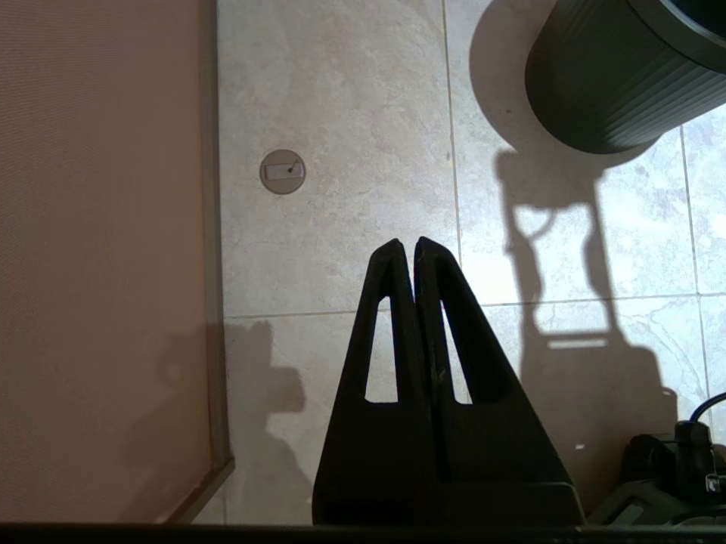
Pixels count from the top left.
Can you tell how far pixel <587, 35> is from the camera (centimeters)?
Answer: 47.2
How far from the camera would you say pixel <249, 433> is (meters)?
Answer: 0.605
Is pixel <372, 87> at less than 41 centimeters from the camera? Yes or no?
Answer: No.
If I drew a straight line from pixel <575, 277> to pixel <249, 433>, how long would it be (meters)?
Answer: 0.454
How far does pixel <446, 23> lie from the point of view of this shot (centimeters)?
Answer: 66.4
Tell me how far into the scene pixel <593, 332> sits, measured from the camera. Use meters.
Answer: 0.625
